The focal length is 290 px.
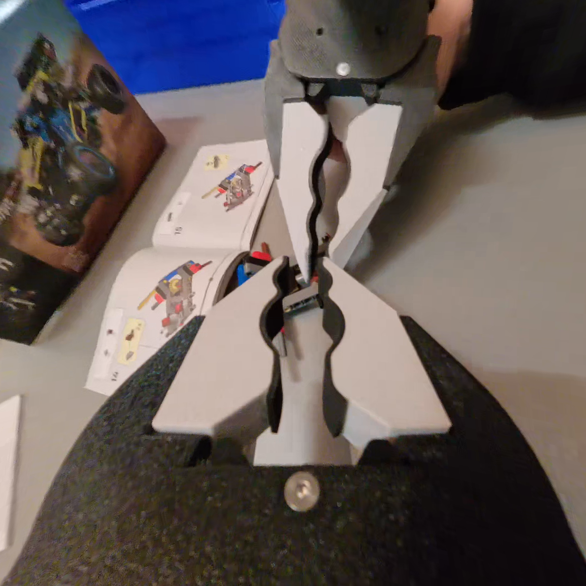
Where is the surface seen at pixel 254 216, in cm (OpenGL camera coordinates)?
(-3.3, 6.8, -25.5)

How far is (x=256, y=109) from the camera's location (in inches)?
13.13

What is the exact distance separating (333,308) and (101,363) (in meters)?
0.212

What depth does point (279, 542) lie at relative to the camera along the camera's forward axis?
0.045 metres

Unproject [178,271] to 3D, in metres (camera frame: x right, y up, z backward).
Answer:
(-0.088, 0.017, -0.229)

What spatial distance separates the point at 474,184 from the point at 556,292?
0.094 meters

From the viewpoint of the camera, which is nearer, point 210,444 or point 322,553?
point 322,553

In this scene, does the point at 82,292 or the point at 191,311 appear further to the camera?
the point at 82,292

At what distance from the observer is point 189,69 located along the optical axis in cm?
37.5

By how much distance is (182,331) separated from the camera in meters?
0.091

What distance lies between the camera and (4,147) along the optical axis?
0.737 ft

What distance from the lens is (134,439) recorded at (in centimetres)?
6.3

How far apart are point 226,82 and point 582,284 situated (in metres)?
0.429

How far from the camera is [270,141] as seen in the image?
0.167 m

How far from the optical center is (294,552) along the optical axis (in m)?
0.043

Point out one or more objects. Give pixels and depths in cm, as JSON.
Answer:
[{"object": "grey assembly", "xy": [301, 301], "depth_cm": 19.3}, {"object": "booklet", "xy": [202, 282], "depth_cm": 21.5}]

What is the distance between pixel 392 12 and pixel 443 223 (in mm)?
122

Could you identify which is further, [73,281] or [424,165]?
[73,281]
